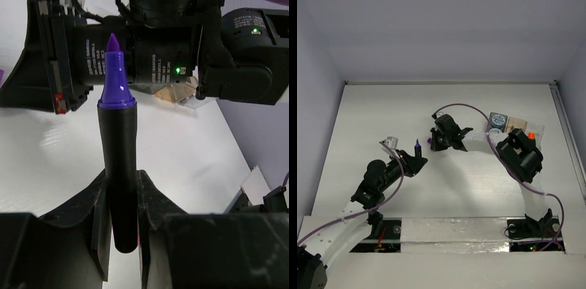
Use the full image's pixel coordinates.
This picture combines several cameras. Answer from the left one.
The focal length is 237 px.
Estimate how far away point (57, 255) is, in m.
0.041
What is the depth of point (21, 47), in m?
0.306
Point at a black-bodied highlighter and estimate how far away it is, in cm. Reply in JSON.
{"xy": [118, 156], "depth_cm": 9.8}
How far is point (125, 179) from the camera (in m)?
0.102
